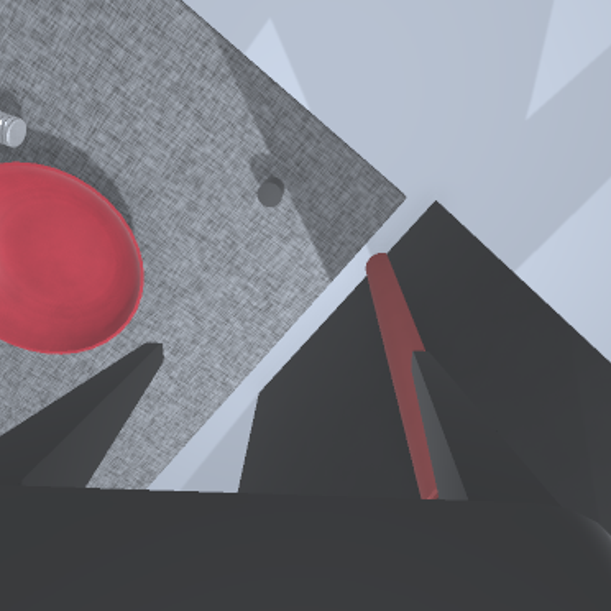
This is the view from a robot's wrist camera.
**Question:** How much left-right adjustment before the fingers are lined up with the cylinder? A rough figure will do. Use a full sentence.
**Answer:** I need to move sideways to line up with the cylinder, and the move is 44 mm to the left.

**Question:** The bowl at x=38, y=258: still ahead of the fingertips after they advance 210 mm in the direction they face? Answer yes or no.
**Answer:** Yes

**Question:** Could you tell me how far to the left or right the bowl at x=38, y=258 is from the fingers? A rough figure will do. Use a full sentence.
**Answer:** Measured sideways from the fingers, the position of the bowl at x=38, y=258 is 277 mm to the left.

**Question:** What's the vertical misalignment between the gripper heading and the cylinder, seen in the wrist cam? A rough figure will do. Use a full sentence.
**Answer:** Viewed through the wrist-mounted camera, the cylinder is displaced vertically from the gripper's boresight by 15 mm up.

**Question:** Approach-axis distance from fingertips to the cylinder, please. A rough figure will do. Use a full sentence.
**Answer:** The forward offset of the cylinder from the gripper's fingertips along the tool axis is 268 mm.

